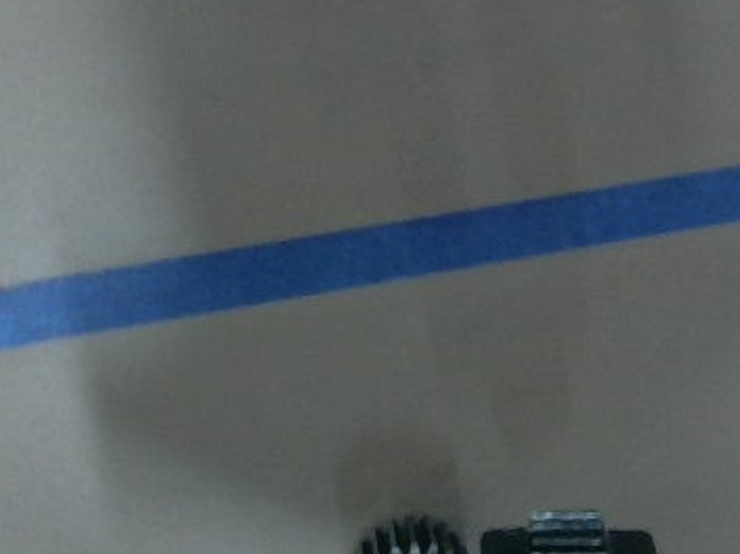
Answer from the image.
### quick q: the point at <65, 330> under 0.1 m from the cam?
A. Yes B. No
B

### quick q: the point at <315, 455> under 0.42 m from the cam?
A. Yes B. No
A

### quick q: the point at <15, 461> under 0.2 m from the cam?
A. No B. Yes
B

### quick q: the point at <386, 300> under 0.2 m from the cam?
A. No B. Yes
B

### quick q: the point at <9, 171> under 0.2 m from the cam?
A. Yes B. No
A

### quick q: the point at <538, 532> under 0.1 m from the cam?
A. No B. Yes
A

